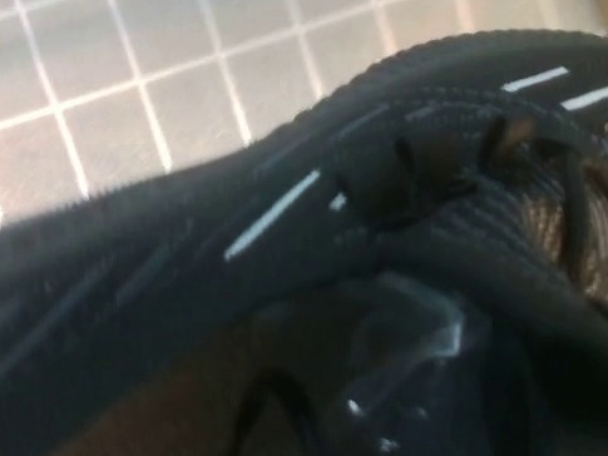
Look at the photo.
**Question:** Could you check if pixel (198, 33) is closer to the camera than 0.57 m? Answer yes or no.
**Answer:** Yes.

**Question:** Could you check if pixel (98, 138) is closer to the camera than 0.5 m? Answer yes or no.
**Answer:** Yes.

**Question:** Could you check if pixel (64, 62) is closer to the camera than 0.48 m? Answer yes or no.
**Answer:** Yes.

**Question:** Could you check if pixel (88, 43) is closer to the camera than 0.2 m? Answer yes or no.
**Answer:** No.

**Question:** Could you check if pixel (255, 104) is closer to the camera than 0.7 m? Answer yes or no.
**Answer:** Yes.

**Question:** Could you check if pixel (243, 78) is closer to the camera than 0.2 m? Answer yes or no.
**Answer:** No.

